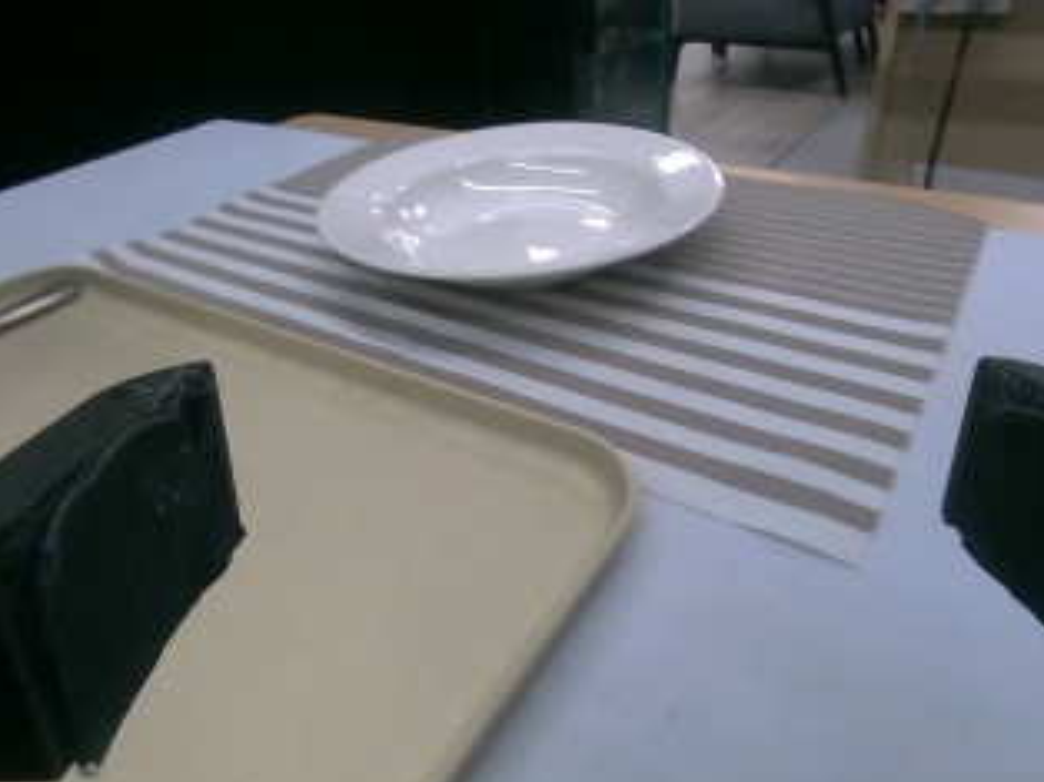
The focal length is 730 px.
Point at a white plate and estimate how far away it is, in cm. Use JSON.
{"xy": [510, 207], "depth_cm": 43.2}
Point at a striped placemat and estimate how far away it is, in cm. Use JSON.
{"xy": [736, 354], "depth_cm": 30.7}
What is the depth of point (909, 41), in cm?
132.0
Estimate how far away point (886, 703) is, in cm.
17.9
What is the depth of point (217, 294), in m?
0.39
